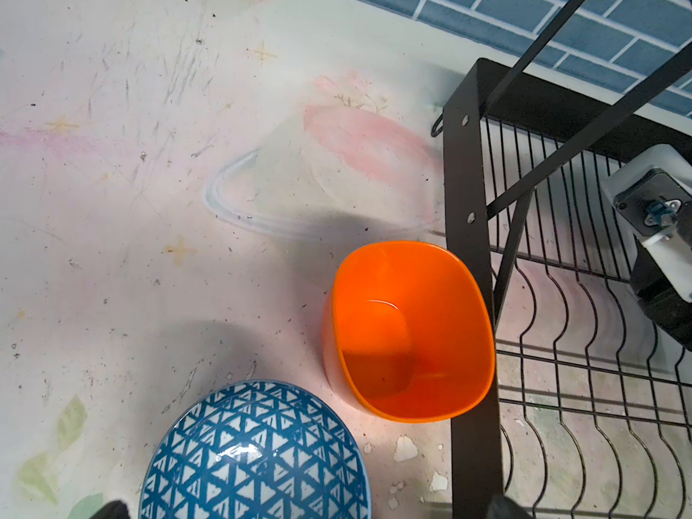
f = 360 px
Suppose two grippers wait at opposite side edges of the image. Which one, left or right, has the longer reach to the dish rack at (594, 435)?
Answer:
left
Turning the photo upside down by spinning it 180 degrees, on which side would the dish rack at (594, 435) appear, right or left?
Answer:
left
